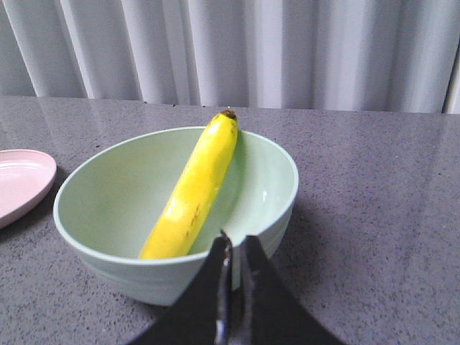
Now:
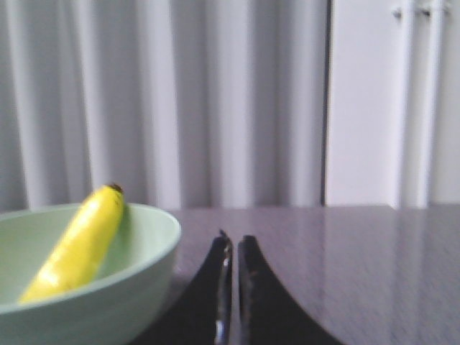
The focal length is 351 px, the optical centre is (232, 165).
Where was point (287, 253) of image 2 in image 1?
[400, 175]
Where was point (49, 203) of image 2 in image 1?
[160, 99]
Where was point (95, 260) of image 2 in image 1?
[217, 185]
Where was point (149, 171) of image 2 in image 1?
[249, 66]
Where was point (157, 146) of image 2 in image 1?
[259, 40]
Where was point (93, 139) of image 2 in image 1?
[194, 33]
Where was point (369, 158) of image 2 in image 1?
out of view
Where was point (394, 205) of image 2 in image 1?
out of view
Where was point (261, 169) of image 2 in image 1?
[375, 65]
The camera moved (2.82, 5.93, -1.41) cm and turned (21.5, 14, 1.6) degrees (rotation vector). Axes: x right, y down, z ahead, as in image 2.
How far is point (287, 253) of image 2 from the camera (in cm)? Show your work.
In image 1: (400, 175)
Lens distortion: small
Without the rotation = (400, 175) rotated by (-21.5, -14, -1.6) degrees = (314, 305)
Shift in y = 305 - 253 = 52 px
Pixels from centre = 305 - 165 = 140 px
Depth = (focal length * move down - pixels from centre * move ahead) / shift = (351 * 5.93 - 140 * (-1.41)) / 52 = (2081.43 - (-197.4)) / 52 = 2278.83 / 52 = 43.8 cm
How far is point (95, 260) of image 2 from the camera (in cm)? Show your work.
In image 1: (217, 185)
Lens distortion: small
Without the rotation = (217, 185) rotated by (-21.5, -14, -1.6) degrees = (124, 334)
Shift in y = 334 - 260 = 74 px
Pixels from centre = 334 - 165 = 169 px
Depth = (focal length * move down - pixels from centre * move ahead) / shift = (351 * 5.93 - 169 * (-1.41)) / 74 = (2081.43 - (-238.29)) / 74 = 2319.72 / 74 = 31.3 cm
